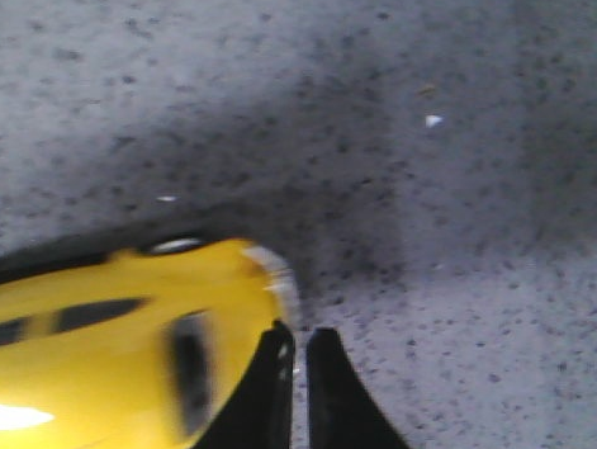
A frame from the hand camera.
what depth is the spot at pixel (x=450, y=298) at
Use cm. 17.3 cm
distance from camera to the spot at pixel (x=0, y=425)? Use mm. 128 mm
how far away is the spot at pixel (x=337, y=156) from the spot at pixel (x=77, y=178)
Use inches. 2.5 in
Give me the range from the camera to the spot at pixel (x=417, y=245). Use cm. 16.9 cm
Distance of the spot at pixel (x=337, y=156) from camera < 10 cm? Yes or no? no
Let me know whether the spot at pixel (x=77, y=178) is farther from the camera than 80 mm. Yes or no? yes
